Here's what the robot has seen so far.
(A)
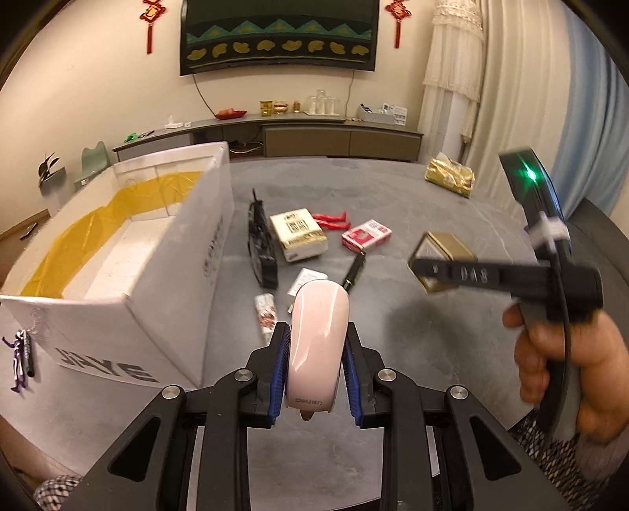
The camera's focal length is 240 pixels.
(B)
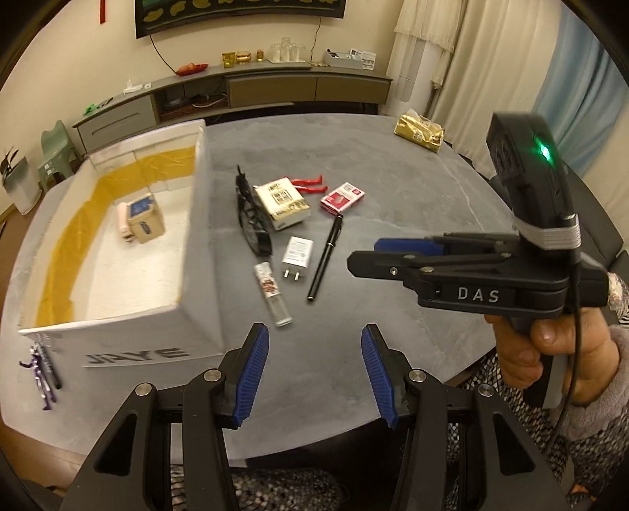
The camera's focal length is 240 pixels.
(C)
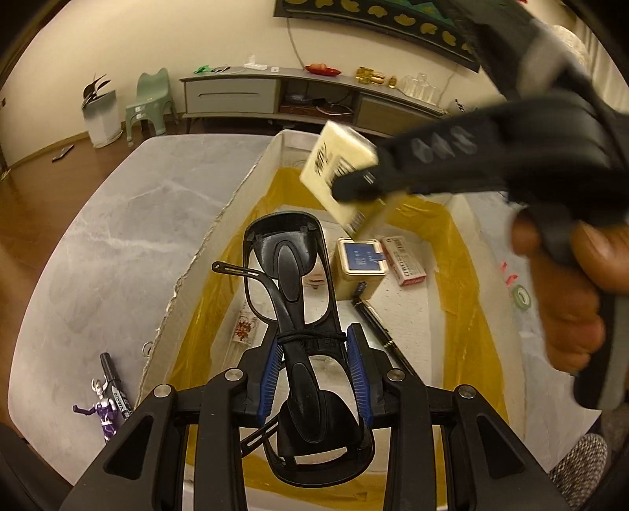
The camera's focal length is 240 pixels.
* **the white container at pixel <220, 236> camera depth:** 16 centimeters
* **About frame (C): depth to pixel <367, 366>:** 9 centimeters
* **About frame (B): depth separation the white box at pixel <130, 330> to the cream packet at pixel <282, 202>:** 18 centimeters
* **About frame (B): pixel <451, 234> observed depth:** 18 centimeters
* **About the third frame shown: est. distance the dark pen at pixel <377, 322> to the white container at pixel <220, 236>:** 18 centimeters
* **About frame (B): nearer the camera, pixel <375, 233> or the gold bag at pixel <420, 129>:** Pixel <375, 233>
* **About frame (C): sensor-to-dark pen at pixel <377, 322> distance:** 25 centimeters
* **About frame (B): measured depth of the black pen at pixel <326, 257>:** 31 centimeters
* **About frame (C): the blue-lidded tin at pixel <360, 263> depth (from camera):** 24 centimeters
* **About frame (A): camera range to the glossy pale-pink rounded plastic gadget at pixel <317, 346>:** 9 centimeters
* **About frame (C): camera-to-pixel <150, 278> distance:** 24 centimeters
